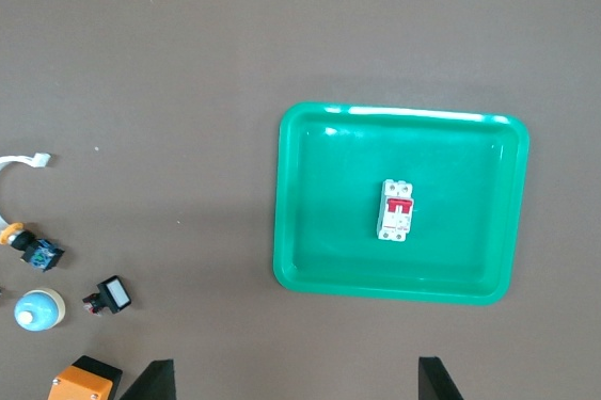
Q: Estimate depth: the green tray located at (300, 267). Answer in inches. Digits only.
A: 24.0
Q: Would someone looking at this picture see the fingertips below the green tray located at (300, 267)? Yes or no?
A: yes
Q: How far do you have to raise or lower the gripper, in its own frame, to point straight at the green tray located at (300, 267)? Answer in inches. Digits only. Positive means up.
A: -2.7
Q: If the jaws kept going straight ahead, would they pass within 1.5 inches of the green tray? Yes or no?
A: no
